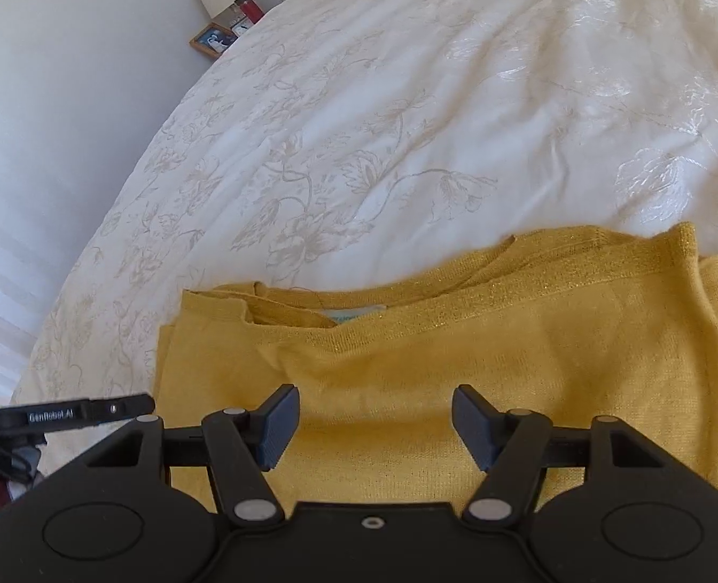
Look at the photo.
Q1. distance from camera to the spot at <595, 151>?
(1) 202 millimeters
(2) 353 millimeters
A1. (1) 202 millimeters

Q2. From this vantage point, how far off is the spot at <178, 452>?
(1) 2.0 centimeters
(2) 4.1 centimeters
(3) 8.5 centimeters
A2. (3) 8.5 centimeters

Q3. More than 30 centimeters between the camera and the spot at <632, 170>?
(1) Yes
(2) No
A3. (2) No

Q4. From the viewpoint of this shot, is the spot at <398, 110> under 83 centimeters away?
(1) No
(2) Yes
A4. (2) Yes

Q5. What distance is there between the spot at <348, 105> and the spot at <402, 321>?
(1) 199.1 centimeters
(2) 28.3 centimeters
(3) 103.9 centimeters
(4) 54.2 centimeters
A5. (2) 28.3 centimeters

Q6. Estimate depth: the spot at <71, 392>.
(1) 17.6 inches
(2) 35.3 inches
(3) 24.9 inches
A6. (1) 17.6 inches

